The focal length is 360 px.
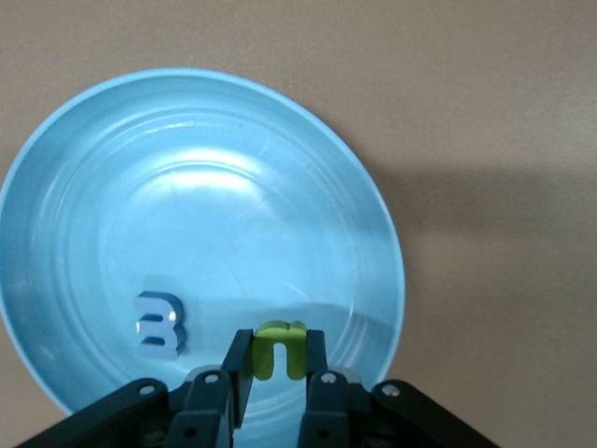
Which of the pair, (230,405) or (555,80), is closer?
(230,405)

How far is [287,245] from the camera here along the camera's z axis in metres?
0.18

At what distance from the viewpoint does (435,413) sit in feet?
0.33

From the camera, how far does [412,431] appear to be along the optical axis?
3.71 inches

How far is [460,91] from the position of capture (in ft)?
0.54

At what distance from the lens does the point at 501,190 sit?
0.17m

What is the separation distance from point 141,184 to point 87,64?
6.5cm

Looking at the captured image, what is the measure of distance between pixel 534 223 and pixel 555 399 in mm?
95

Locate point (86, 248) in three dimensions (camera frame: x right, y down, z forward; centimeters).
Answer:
(-11.4, 1.1, 19.1)

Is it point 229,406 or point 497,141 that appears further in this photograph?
point 497,141

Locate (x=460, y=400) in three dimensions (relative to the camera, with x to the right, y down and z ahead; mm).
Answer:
(86, 93, 194)

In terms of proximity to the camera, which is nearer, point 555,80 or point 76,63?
point 555,80

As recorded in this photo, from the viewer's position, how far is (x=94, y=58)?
178 millimetres

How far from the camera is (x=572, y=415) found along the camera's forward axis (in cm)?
18.9

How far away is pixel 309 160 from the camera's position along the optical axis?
0.547ft

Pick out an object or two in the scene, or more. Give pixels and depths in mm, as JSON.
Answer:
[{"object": "blue plate", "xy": [280, 140], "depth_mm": 167}]

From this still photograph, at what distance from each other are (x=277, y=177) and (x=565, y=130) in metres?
0.13

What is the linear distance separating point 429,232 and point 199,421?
134mm
